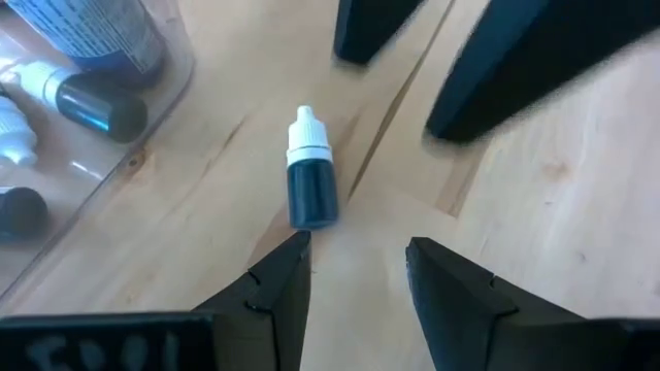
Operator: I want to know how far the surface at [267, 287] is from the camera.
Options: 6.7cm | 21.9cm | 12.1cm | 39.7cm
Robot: 6.7cm
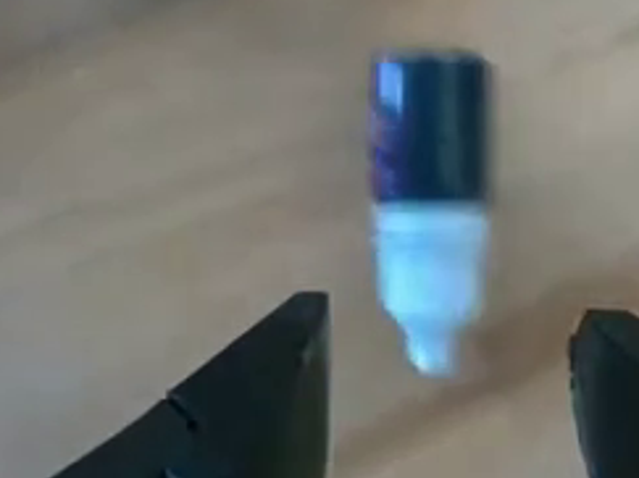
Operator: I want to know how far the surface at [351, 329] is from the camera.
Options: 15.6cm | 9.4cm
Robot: 15.6cm
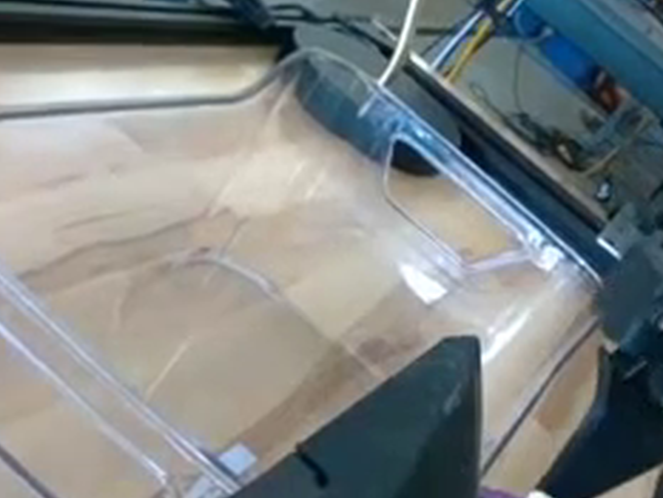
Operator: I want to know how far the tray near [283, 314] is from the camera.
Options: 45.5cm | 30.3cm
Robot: 45.5cm
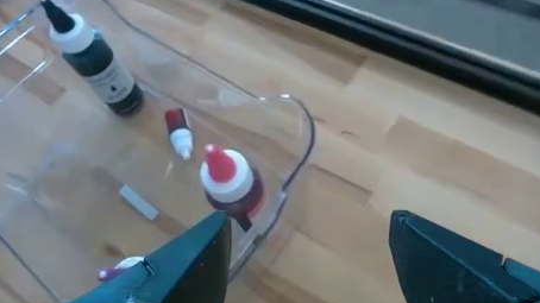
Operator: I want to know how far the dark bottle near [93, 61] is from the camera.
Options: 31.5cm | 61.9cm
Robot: 31.5cm
